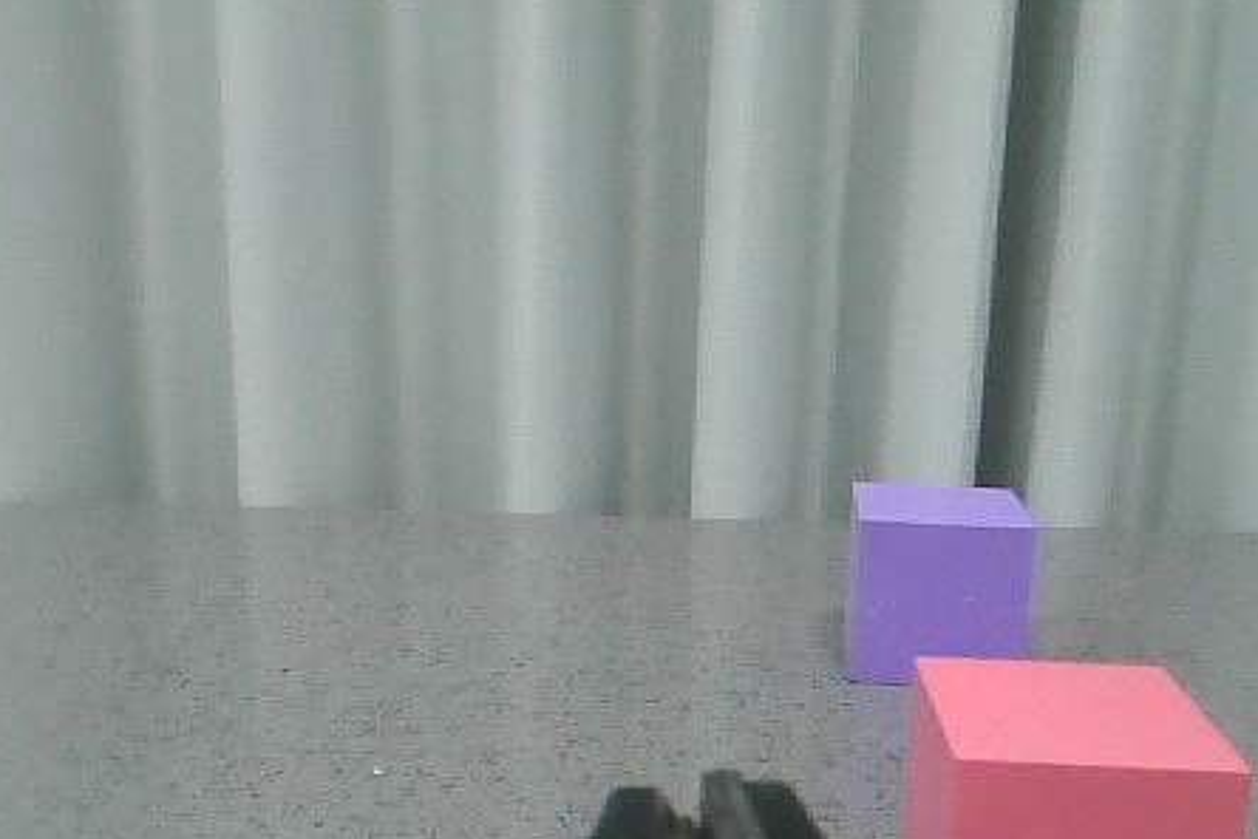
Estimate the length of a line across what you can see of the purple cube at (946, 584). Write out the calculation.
Real size ≈ 6.1 cm
Opposite edges: (852, 580), (1030, 589)
Apparent size = √((1030 − 852)² + (589 − 580)²) = 178 px
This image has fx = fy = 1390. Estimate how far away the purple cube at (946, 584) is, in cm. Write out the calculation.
Distance = focal length × real size ÷ apparent size = 1390 × 6.1 ÷ 178 = 47.6 cm
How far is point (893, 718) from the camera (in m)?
0.46
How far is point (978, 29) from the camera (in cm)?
66.0
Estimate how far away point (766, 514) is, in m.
0.72
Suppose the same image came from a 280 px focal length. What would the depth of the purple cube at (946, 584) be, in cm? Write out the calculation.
Distance = focal length × real size ÷ apparent size = 280 × 6.1 ÷ 178 = 9.6 cm
